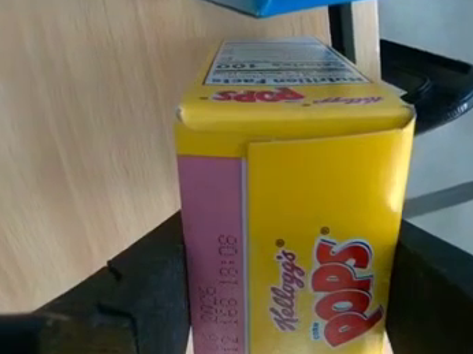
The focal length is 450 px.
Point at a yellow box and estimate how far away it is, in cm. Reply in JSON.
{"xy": [294, 130], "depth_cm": 7.9}
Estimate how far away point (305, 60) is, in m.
0.128
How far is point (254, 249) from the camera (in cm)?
8.6
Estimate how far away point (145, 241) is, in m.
0.085
